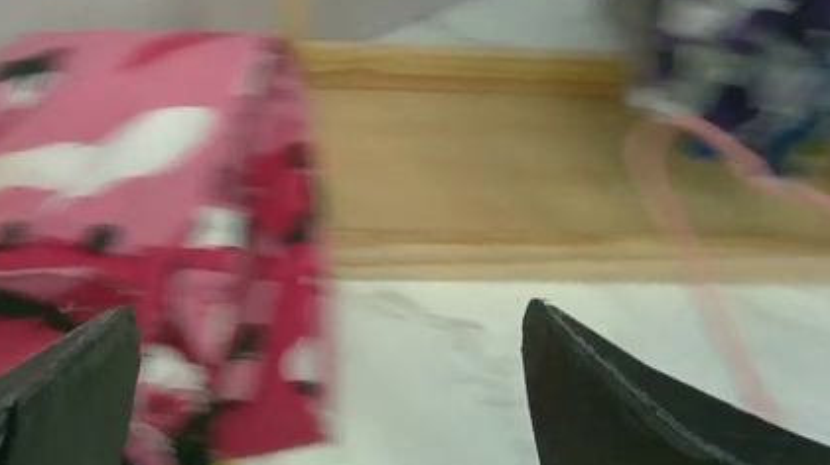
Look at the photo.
Would a 120mm advance of the TCP along its approach vector fall short of the pink cloth at (135, 172)? Return a boolean.
=> true
distance left right from fingers to the pink cloth at (135, 172)?
=> 109mm left
